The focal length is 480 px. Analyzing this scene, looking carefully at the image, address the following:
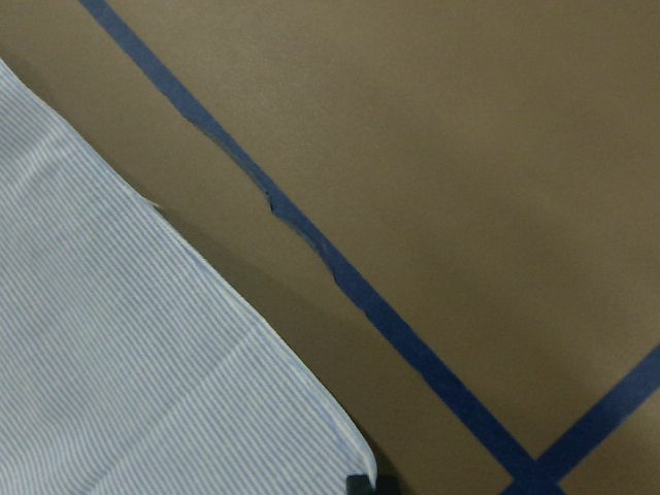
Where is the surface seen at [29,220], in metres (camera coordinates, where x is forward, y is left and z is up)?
(0.224, 0.142, 0.012)

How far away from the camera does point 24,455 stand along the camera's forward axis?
0.203m

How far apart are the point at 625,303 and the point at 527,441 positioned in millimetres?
61

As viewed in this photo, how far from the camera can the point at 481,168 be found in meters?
0.191

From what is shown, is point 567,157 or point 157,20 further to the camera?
point 157,20

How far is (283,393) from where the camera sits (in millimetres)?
185

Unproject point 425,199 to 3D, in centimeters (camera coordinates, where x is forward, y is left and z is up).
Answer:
(19.3, -3.8, 1.9)

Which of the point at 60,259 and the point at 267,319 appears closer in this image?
the point at 267,319

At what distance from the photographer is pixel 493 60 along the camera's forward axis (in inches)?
7.78

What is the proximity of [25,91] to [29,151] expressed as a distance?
0.034m

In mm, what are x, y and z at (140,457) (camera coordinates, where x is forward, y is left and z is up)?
(190, 76, -84)

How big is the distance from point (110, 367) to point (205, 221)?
0.074 m

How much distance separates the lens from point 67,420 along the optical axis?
0.662 ft

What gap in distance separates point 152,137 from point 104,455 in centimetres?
13.9

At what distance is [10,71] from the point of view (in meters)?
0.243

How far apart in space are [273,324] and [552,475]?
11.6 cm

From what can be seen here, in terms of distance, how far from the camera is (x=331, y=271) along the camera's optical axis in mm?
194

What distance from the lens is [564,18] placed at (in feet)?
0.641

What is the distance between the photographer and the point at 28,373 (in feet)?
0.687

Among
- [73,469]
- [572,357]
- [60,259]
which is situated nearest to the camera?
[572,357]

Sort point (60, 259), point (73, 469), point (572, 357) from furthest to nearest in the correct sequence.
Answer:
point (60, 259), point (73, 469), point (572, 357)

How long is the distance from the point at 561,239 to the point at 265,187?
121 mm

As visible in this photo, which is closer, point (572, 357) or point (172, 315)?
point (572, 357)
